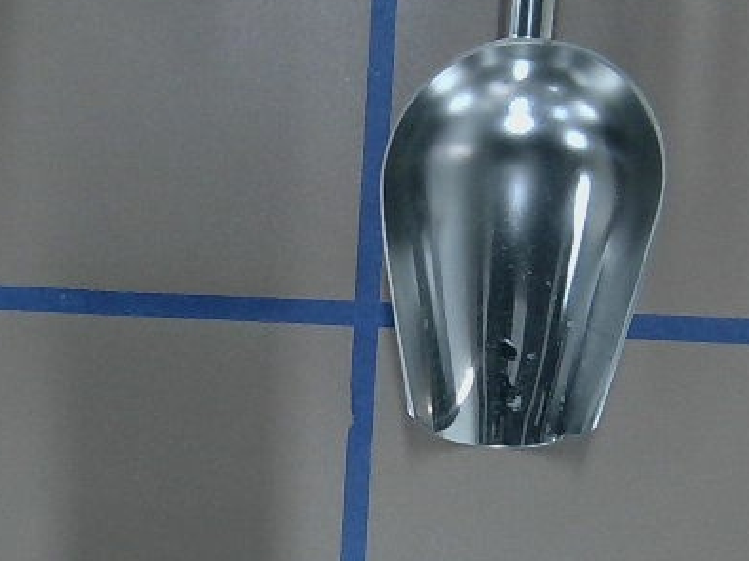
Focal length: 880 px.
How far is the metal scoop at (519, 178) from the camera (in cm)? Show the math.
Physical size ≈ 9.8 cm
Edge pixels: (383, 178), (662, 178)
Size in pixels = 662 − 383 = 279 px
Depth = focal length × physical size ÷ size in pixels = 880 × 9.8 ÷ 279 = 30.9 cm
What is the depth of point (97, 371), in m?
0.358
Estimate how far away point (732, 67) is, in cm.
33.5
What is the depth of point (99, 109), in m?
0.355
